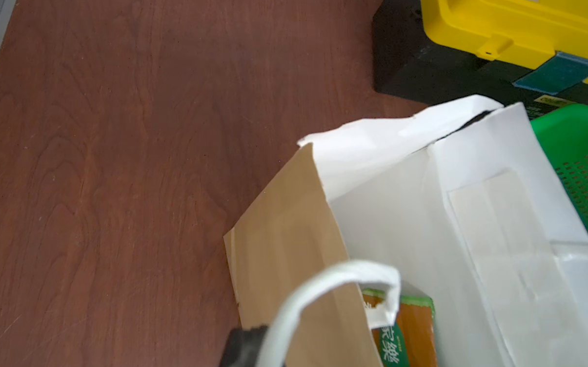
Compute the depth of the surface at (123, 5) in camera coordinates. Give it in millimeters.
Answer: 414 millimeters
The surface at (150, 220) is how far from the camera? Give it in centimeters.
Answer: 35.8 centimeters
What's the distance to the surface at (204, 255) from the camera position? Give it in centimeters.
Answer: 36.8 centimeters
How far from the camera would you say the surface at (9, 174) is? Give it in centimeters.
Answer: 32.2 centimeters
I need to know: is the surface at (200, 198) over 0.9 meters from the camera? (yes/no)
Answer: no
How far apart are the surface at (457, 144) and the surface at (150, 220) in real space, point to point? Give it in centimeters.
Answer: 30.5 centimeters
